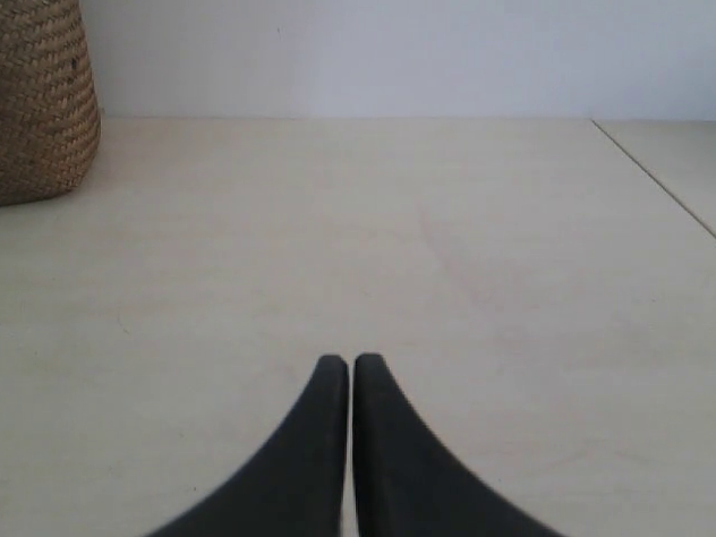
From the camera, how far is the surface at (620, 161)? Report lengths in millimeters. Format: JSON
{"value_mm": 606}
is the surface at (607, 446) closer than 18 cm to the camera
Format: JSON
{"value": false}
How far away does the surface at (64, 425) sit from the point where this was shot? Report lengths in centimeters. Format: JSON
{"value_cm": 31.3}
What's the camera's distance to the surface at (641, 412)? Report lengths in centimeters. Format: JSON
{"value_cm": 33.8}
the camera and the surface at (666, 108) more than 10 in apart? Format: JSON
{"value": true}
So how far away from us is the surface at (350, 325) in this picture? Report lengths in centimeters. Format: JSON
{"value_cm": 38.5}
